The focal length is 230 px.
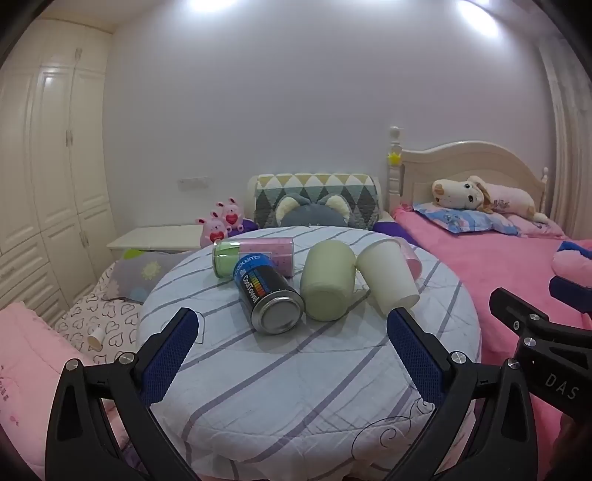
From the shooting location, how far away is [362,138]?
1.176 meters

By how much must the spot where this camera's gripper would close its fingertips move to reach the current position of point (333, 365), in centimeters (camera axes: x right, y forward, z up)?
(4.4, 7.7, -9.0)

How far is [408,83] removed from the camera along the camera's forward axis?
98.7cm

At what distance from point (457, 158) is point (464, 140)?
6.52 inches

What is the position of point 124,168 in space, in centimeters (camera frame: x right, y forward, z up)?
(-131.6, 138.3, 58.8)

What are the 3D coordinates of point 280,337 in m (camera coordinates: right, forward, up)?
(-0.012, 0.249, -0.110)

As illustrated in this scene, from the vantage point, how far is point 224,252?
13.98 inches

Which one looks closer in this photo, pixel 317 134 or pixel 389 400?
pixel 389 400

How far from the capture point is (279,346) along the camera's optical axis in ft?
0.773

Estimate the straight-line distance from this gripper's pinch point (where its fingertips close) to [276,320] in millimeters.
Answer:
125

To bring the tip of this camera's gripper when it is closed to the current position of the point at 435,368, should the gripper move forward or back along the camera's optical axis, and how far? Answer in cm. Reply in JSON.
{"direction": "back", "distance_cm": 7.0}

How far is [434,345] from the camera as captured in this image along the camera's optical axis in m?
0.071

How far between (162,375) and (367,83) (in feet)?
4.787

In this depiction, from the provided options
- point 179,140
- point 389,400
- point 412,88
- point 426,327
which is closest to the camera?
point 389,400

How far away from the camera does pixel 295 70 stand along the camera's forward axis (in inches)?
41.02

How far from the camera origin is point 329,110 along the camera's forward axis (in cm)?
113.1

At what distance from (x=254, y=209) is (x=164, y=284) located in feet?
2.890

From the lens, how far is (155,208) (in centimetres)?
149.1

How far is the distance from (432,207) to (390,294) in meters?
1.091

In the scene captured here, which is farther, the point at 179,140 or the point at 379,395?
the point at 179,140

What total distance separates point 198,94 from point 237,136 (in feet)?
1.357

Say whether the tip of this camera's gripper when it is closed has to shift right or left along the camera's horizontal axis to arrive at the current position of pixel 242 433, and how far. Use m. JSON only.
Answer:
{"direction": "left", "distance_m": 0.040}

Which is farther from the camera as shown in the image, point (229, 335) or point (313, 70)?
point (313, 70)

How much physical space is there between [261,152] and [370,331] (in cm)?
123.8

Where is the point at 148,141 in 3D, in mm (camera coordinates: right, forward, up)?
(-1015, 1284, 725)

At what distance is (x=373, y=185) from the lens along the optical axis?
1153 millimetres

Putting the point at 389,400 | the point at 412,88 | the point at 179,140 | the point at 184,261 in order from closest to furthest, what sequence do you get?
the point at 389,400, the point at 184,261, the point at 412,88, the point at 179,140
